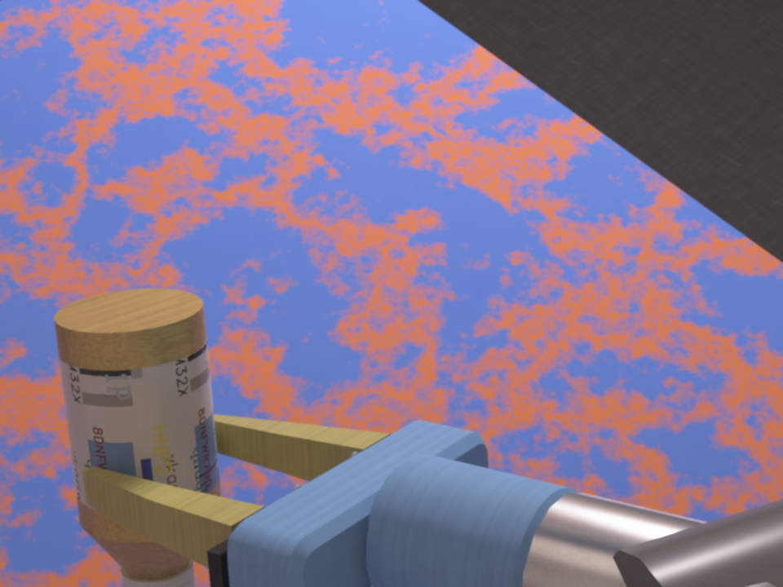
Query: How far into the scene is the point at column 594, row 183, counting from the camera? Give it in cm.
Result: 91.3cm
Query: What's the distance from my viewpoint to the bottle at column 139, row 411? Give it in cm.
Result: 53.5cm
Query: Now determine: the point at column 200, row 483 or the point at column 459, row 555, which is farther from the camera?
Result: The point at column 200, row 483
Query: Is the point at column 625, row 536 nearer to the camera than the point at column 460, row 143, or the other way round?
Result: The point at column 625, row 536
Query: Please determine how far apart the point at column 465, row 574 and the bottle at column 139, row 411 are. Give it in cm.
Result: 15.4cm
